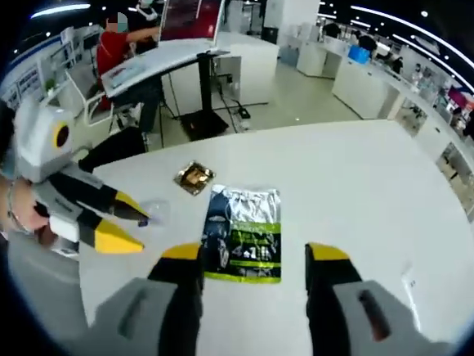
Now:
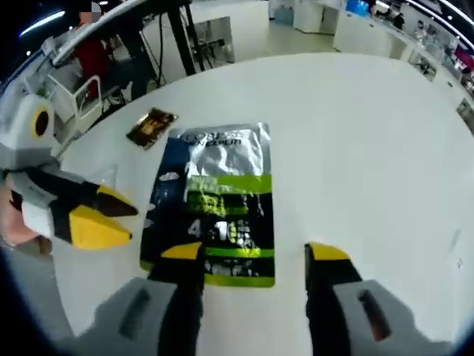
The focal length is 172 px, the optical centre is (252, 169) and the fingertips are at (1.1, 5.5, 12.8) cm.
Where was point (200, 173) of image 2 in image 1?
[238, 219]
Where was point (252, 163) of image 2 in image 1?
[269, 215]
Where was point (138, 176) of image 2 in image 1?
[190, 214]
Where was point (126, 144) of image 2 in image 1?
[174, 187]
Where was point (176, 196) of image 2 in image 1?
[223, 232]
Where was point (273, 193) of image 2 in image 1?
[281, 233]
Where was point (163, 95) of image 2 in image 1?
[199, 149]
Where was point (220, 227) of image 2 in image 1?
[252, 250]
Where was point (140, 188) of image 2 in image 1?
[192, 223]
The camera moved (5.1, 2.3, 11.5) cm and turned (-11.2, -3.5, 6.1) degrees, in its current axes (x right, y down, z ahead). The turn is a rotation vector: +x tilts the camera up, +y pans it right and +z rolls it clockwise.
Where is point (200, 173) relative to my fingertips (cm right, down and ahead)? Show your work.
Same point in image 1: (238, 219)
Lens distortion: small
Corrected for the turn = (238, 219) rotated by (11.2, 3.5, -6.1) degrees = (252, 185)
Disparity in x = 252 - 200 = 52 px
Pixels from centre = 252 - 252 = 0 px
Depth = (focal length * move right - pixels from centre * move ahead) / disparity = (172 * 5.1 - 0 * 11.5) / 52 = (877.2 - 0) / 52 = 877.2 / 52 = 16.9 cm
Right of the camera: about -5.3 cm
Down from the camera: about 0.5 cm
From the fingertips = (right, down, depth) - fingertips = (-5.3, 0.5, 16.9) - (1.1, 5.5, 12.8) = (-6.4, -5.0, 4.1) cm
If I closed now, would that point be between the fingertips? no
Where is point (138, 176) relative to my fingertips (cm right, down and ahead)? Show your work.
Same point in image 1: (190, 214)
Lens distortion: too large to triangulate
Depth: about 16.6 cm
Right of the camera: about -13.1 cm
Down from the camera: about 0.8 cm
From the fingertips = (right, down, depth) - fingertips = (-13.1, 0.8, 16.6) - (1.1, 5.5, 12.8) = (-14.2, -4.7, 3.8) cm
If I closed now, would that point be between the fingertips? no
